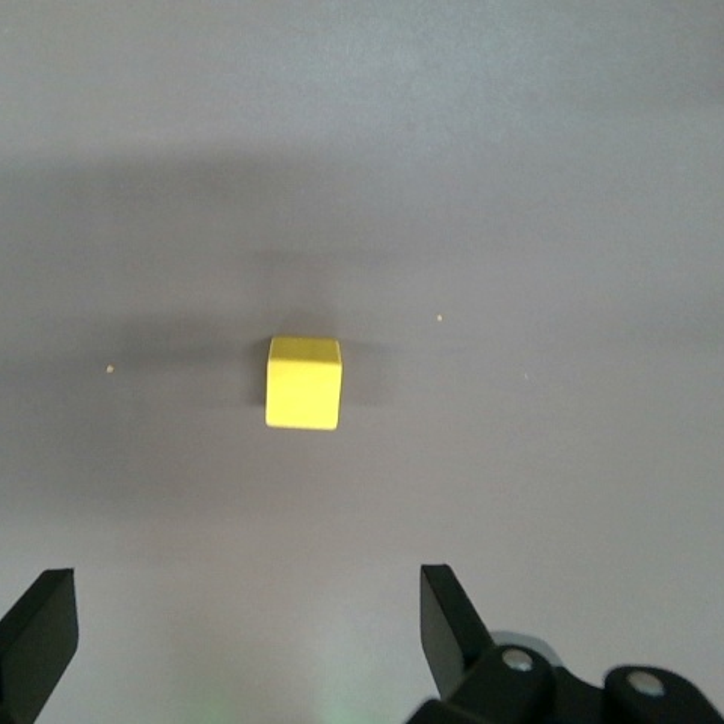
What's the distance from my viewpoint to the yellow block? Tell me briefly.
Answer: Roughly 39 centimeters from the viewpoint.
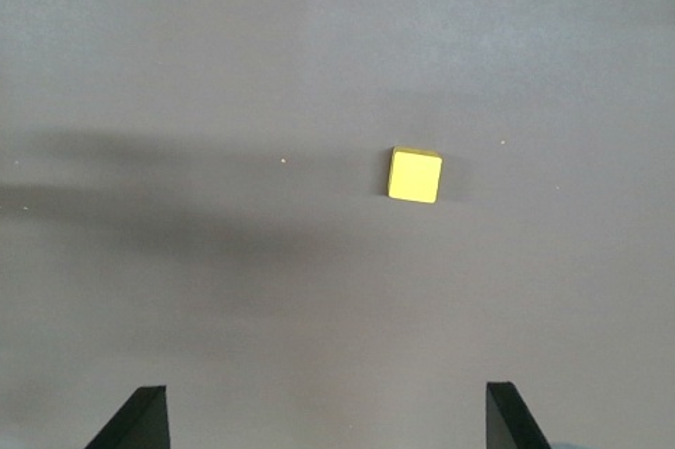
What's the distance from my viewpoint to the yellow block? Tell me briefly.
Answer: Roughly 57 centimeters from the viewpoint.
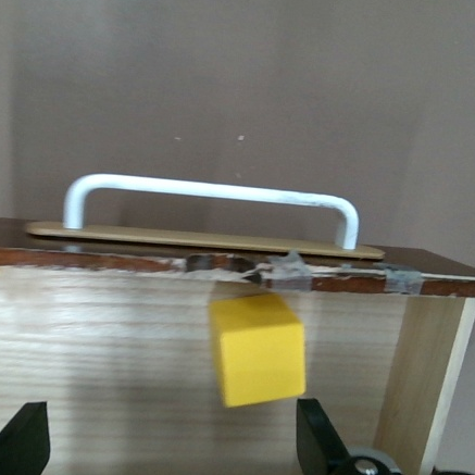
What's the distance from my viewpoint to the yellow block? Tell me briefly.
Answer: Roughly 23 centimeters from the viewpoint.
